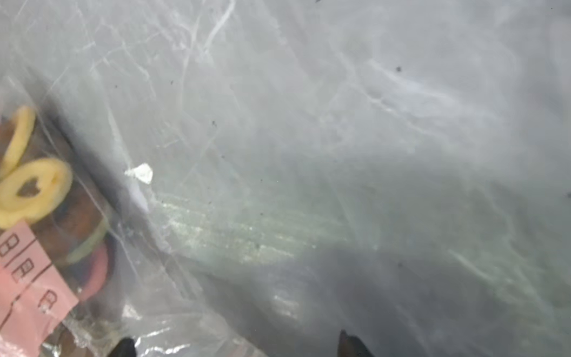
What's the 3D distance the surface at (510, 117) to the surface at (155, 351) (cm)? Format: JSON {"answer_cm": 13.8}
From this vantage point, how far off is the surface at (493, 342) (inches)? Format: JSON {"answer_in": 4.2}
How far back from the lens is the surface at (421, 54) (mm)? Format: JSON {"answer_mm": 108}
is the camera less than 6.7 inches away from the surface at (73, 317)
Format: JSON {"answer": true}
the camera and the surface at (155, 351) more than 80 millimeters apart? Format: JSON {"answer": true}
